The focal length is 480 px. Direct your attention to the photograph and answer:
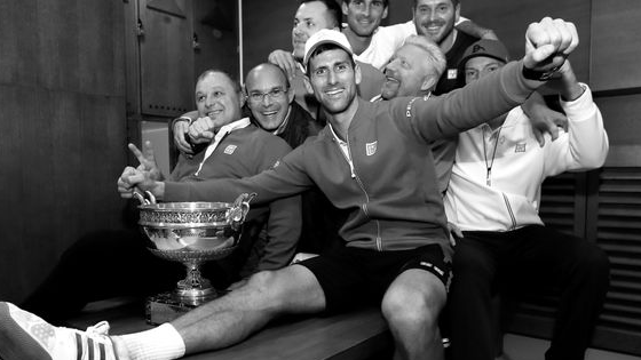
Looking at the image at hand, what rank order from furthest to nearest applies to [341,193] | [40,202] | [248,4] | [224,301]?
[248,4], [40,202], [341,193], [224,301]

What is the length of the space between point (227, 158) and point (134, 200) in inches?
21.0

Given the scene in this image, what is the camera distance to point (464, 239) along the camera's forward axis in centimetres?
186

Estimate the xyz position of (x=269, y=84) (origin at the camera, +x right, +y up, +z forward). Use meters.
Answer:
(-0.21, 0.40, 2.05)

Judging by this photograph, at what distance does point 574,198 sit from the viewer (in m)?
2.41

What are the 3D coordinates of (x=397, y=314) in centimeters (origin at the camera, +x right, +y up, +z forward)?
(21, -37, 131)

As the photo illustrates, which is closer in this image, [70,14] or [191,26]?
[70,14]

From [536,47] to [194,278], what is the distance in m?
1.18

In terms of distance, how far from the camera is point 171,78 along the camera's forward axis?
12.3 feet

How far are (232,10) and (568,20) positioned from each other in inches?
107

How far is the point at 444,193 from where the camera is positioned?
203 centimetres

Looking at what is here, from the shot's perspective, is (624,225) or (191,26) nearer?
(624,225)

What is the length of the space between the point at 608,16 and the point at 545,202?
36.0 inches

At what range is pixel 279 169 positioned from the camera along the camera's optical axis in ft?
5.89

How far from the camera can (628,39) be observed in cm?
217

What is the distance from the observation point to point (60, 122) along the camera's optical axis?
212 centimetres

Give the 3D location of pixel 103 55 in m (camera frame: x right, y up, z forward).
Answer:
(-1.01, 0.58, 2.28)

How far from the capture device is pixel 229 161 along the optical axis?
198cm

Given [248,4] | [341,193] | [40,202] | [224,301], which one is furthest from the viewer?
[248,4]

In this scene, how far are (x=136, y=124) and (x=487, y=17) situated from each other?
2.46m

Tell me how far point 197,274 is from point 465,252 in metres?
0.92

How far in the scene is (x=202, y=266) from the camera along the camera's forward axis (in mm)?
1782

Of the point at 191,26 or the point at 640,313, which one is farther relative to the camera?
the point at 191,26
